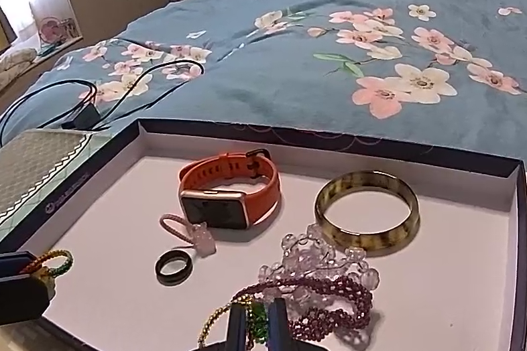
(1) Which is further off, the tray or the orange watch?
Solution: The orange watch.
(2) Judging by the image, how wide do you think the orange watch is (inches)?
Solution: 2.4 inches.
